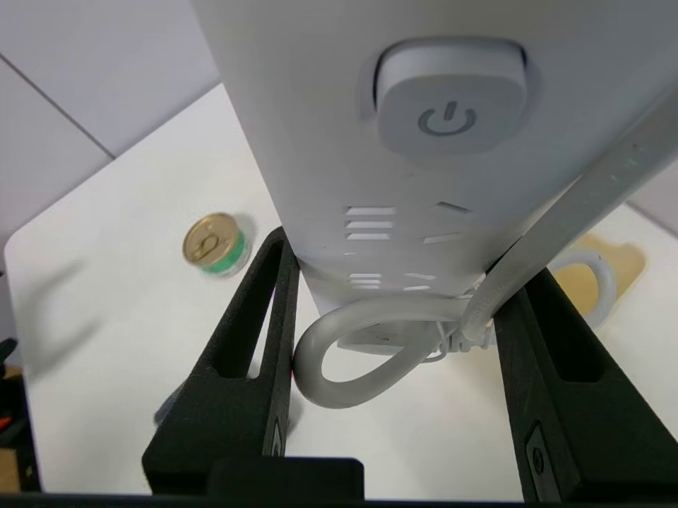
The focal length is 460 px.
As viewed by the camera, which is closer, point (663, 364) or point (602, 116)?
point (602, 116)

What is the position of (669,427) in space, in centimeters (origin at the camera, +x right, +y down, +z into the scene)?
(22.9, 12.0, 30.7)

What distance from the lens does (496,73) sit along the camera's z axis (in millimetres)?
53

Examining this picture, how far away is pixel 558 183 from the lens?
7.5cm

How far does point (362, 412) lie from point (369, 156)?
346 millimetres

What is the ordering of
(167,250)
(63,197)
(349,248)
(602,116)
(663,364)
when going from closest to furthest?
(602,116)
(349,248)
(663,364)
(167,250)
(63,197)

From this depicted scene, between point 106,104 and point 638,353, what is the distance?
0.68 meters

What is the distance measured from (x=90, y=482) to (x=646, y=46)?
1.722ft

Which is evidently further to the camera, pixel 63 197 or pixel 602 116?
pixel 63 197

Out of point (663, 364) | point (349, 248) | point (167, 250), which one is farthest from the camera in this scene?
point (167, 250)

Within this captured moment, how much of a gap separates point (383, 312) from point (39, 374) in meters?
0.54

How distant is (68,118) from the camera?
2.045 feet

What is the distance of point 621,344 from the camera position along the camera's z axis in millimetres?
335

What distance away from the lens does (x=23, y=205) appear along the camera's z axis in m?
0.66

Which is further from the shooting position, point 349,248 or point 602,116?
point 349,248

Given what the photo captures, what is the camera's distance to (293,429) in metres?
0.39

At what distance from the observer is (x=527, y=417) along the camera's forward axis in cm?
9.0

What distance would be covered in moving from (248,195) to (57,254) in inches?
11.04

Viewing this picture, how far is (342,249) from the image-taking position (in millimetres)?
107

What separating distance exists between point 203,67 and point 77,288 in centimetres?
35.6

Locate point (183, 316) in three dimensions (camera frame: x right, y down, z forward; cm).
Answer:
(-16.7, 6.7, 49.4)

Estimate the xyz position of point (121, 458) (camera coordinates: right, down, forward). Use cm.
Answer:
(-20.6, 19.3, 43.4)

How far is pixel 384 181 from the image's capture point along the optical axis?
79 mm
